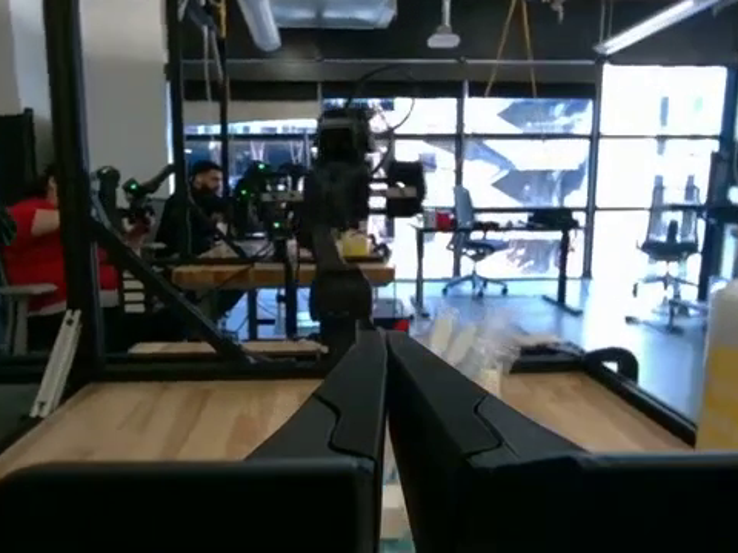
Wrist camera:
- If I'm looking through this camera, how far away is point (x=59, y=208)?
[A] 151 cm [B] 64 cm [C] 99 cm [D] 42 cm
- B
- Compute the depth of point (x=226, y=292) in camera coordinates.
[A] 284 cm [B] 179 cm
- B
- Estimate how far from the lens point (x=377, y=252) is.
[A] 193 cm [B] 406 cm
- A
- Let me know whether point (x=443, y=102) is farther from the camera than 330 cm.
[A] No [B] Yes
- B
